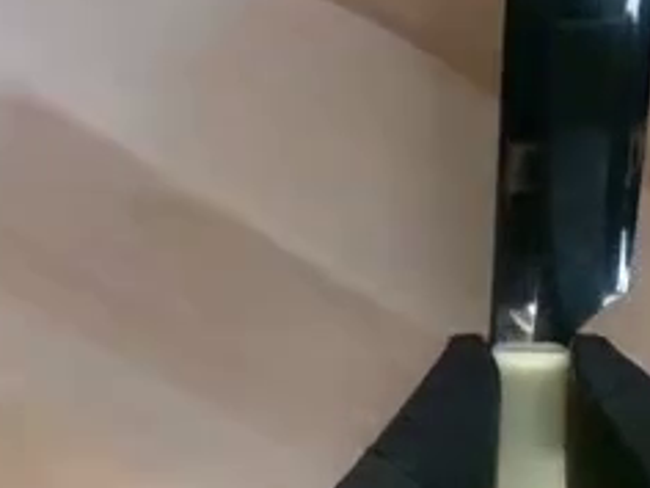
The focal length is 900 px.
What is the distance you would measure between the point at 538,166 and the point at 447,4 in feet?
0.08

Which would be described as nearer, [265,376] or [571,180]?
[571,180]

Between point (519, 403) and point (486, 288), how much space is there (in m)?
0.02

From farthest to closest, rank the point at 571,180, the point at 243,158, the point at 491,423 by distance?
the point at 243,158
the point at 571,180
the point at 491,423

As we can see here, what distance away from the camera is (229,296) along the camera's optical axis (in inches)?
5.05

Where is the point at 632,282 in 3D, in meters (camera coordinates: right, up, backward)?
(0.041, -0.005, -0.114)

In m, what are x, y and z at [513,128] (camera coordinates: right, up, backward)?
(0.022, 0.013, -0.101)

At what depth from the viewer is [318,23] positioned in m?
0.11

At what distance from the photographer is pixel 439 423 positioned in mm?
80

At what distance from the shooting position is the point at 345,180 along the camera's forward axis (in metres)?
0.12

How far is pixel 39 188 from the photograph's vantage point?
0.423ft

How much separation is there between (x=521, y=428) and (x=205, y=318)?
0.163ft

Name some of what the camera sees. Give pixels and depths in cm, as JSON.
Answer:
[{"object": "yellow-handled utensil", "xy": [568, 45], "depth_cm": 9.6}]

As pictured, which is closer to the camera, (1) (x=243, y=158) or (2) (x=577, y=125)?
(2) (x=577, y=125)

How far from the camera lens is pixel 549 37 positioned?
9.7cm

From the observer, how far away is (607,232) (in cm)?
10.2

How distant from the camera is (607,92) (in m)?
0.10
